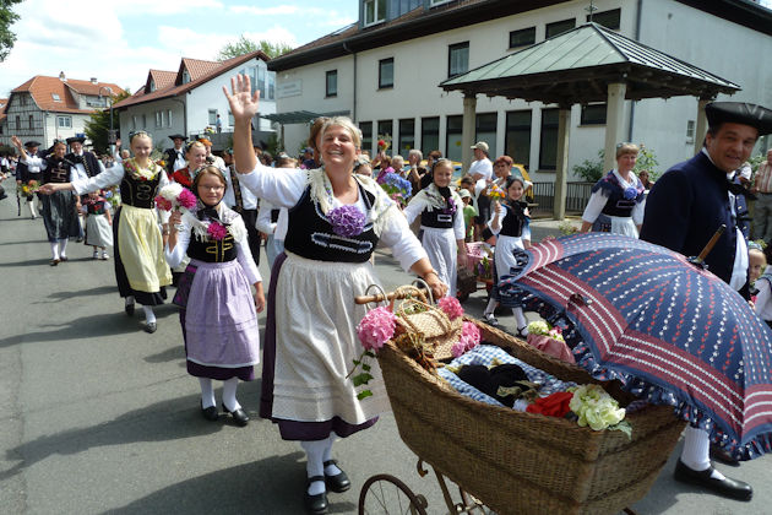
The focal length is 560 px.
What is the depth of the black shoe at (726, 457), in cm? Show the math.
Opposite edges: (710, 450), (739, 465)
Real span parallel to the image plane ≈ 22.4 cm
Apparent span = √((739 - 710)² + (465 - 450)²) = 33 px
Depth = focal length · real span / apparent span = 560 · 22.4 / 33 = 380.1 cm
